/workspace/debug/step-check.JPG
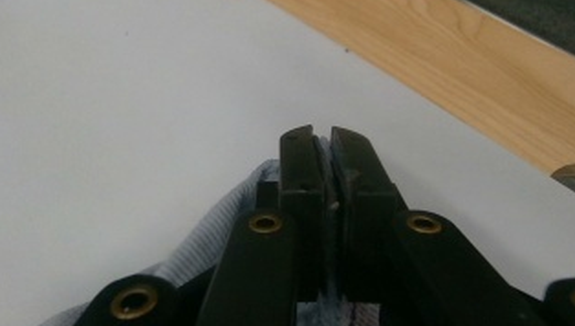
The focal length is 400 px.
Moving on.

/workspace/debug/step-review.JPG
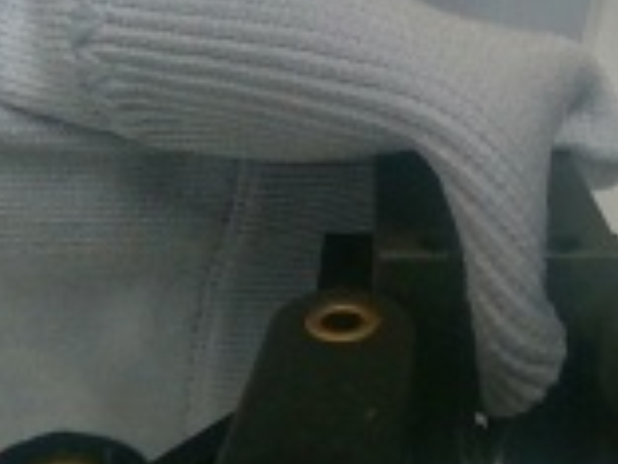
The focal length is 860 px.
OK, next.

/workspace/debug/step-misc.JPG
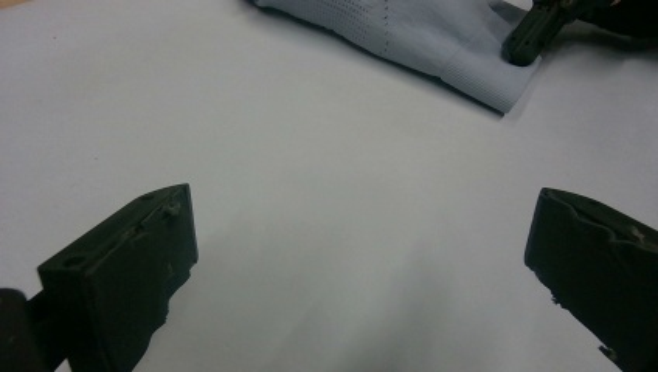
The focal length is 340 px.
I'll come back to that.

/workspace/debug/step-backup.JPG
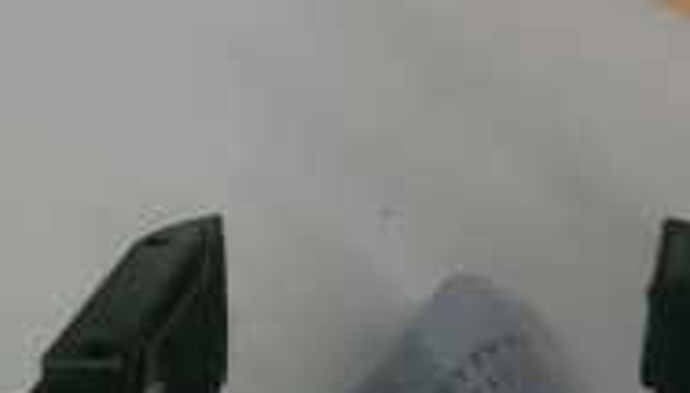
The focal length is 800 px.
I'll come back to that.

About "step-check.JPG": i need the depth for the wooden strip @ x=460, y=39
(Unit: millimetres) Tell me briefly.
261 millimetres or so.
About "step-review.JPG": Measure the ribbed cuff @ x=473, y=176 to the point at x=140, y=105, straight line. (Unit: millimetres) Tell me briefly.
roughly 43 millimetres
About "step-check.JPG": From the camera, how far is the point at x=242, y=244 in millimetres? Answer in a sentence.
The camera is 69 millimetres from the point at x=242, y=244.
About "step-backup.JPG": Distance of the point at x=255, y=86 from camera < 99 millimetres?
no
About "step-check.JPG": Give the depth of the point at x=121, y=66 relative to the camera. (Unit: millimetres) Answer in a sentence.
The point at x=121, y=66 sits about 244 millimetres away.
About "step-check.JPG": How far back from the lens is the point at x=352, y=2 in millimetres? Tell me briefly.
Around 281 millimetres.
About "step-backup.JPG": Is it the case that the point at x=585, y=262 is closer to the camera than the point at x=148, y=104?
yes
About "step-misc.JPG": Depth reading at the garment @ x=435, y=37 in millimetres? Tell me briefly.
Depth: 259 millimetres.
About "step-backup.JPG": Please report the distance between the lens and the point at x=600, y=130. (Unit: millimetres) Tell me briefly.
About 165 millimetres from the camera.
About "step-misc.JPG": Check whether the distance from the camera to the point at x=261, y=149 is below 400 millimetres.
yes
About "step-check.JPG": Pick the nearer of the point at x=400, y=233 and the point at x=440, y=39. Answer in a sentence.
The point at x=400, y=233 is closest.
